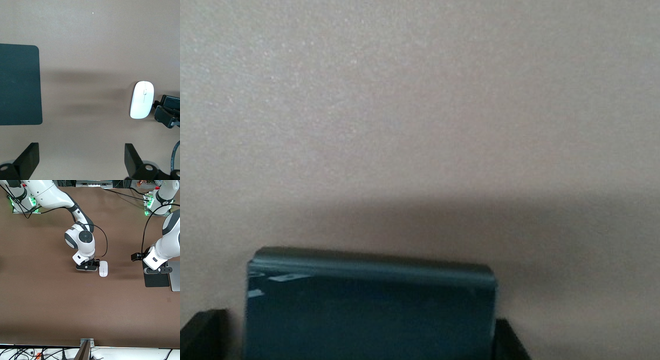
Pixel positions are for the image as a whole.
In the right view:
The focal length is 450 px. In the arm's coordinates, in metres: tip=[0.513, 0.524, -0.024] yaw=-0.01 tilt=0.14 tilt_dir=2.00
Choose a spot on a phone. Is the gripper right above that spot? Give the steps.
Phone: pixel (368, 343)
Where the gripper would land: (355, 326)
Offset right in the picture ≈ 0.007 m
Offset up in the picture ≈ 0.007 m (measured in the arm's xy plane; from this camera angle, the point appears below the landing spot)
Picture right, in the arm's axes = (cos(yaw), sin(yaw)) = (cos(-0.01), sin(-0.01)) = (1.000, -0.010)
Picture up, in the arm's axes = (-sin(yaw), cos(yaw)) = (0.010, 1.000)
Move = offset right × picture right + offset up × picture up = 0.007 × (1.000, -0.010) + 0.007 × (0.010, 1.000) = (0.007, 0.007) m
Target = tip + move = (0.513, 0.524) + (0.007, 0.007) = (0.520, 0.531) m
Distance to move = √(0.007² + 0.007²) = 0.010 m
Lined up (within 0.02 m)? 0.010 < 0.02, so yes
